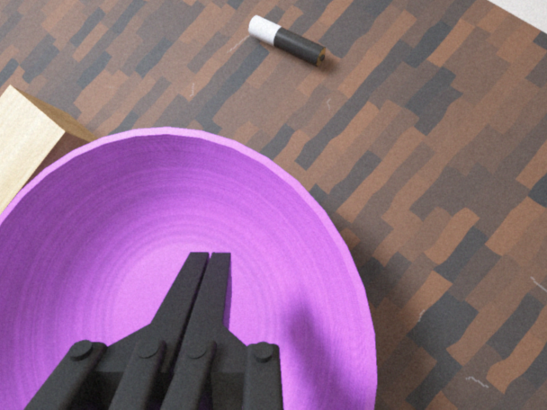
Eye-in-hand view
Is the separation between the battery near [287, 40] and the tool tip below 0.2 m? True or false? true
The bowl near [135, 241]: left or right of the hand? left
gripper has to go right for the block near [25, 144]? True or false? false
